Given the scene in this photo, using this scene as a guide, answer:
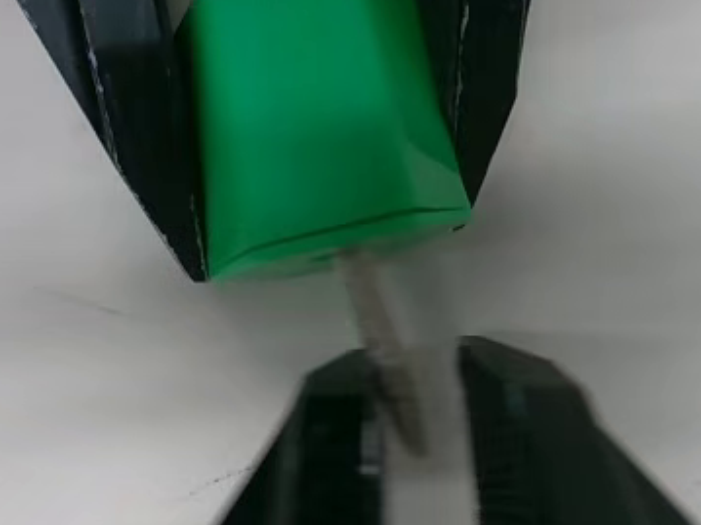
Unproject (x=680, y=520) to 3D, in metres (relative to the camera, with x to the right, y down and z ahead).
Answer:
(0.031, 0.024, 0.069)

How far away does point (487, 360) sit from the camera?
91 mm

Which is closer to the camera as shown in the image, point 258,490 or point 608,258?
point 258,490

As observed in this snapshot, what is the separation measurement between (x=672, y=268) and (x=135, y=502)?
0.265 feet

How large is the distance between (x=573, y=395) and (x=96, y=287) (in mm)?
65

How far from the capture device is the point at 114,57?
8.2 cm

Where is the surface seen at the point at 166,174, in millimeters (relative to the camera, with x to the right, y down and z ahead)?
(-21, -10, 88)

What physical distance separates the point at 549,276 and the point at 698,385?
0.084 feet

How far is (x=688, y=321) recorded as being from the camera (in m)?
0.104

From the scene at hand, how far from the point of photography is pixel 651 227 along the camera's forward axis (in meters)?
0.105

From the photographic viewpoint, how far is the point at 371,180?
0.081m

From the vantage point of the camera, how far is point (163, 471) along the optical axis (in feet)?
0.341

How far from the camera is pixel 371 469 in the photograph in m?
0.071

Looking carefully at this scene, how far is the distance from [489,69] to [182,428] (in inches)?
2.42

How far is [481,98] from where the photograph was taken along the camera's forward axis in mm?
90

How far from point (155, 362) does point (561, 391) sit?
0.180 ft

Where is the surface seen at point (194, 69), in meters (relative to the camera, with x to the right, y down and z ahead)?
(-0.017, -0.021, 0.087)

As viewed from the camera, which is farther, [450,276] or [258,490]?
[450,276]

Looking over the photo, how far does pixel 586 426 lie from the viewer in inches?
2.99

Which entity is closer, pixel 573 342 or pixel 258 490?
pixel 258 490
